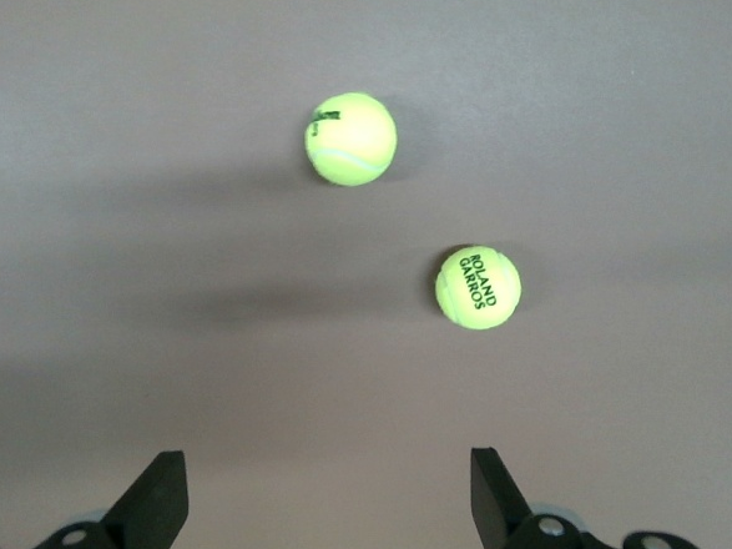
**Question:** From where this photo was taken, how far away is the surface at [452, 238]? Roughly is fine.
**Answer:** That's 42 centimeters.

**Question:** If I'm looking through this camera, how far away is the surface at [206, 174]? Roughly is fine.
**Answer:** I'd say 40 centimeters.

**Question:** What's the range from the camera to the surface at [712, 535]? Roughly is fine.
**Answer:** Roughly 51 centimeters from the viewpoint.

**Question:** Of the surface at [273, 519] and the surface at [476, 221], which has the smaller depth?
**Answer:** The surface at [476, 221] is the nearer one.

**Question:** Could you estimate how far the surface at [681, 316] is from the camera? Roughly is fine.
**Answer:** Its depth is about 44 centimeters.

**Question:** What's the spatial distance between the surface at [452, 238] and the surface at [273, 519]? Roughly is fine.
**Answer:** Estimated: 34 centimeters.

